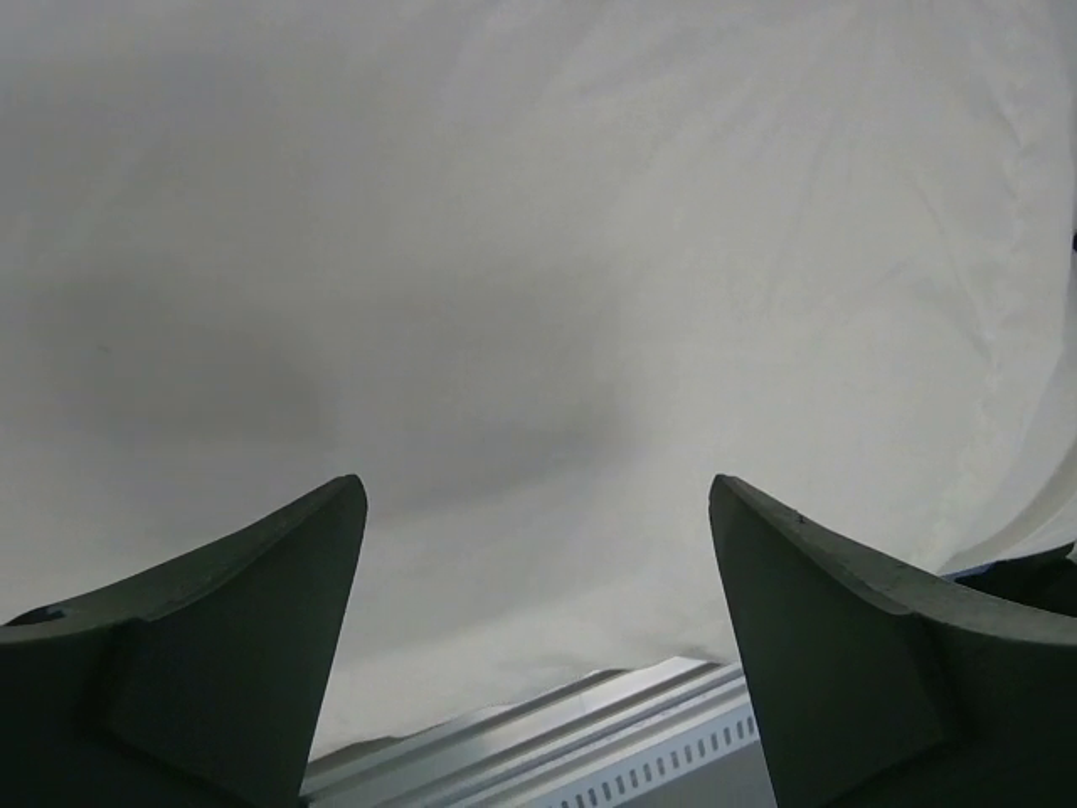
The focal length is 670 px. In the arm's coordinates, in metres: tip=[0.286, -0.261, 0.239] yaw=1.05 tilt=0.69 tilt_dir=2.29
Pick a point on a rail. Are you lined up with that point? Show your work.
Rail: pixel (556, 741)
Spot straight below the gripper: (417, 347)
Error right in the image ≈ 0.085 m
Error up in the image ≈ -0.274 m
Image right, in the arm's axes = (cos(yaw), sin(yaw)) = (cos(1.05), sin(1.05)) = (0.498, 0.867)
Image up, in the arm's axes = (-sin(yaw), cos(yaw)) = (-0.867, 0.498)
Move = error right × image right + error up × image up = 0.085 × (0.498, 0.867) + (-0.274) × (-0.867, 0.498) = (0.280, -0.063) m
Target = tip + move = (0.286, -0.261) + (0.280, -0.063) = (0.566, -0.324) m
Length of the move = √(0.280² + (-0.063)²) = 0.287 m
Lined up (within 0.02 m)? 0.287 ≥ 0.02, so no
